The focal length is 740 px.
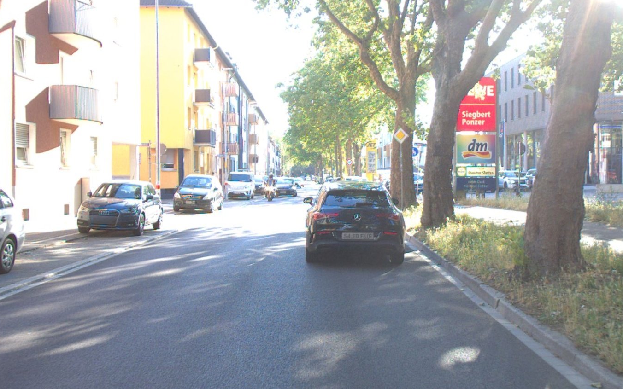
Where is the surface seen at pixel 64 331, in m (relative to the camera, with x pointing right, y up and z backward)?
(-2.55, -1.35, -7.85)

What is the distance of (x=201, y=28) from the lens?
191ft

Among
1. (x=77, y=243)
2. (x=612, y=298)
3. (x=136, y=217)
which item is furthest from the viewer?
(x=136, y=217)

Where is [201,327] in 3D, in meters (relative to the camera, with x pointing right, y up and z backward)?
(-1.11, -1.28, -7.62)

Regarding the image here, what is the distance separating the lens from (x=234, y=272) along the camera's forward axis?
12.0m

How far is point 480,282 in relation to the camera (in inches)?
398

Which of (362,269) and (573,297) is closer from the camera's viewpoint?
(573,297)

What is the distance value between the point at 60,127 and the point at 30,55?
2.94 m

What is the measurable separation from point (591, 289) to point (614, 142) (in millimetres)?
56201

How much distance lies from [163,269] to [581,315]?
25.0ft

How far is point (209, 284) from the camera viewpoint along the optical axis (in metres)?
10.9

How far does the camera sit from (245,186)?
52.9 metres

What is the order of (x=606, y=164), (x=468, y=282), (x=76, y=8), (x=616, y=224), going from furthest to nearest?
1. (x=606, y=164)
2. (x=76, y=8)
3. (x=616, y=224)
4. (x=468, y=282)

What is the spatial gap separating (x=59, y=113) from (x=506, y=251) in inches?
735

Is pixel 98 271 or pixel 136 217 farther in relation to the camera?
pixel 136 217

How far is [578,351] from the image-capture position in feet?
21.1

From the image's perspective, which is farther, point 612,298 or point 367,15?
point 367,15

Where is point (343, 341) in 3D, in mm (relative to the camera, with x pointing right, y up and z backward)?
(303, -1307, -6934)

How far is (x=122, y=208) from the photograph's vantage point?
66.4 feet

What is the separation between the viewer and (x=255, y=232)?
20.6 metres

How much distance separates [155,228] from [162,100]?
28667mm

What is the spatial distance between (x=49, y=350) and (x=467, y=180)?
31.8 meters

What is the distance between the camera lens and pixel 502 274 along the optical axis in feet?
32.3
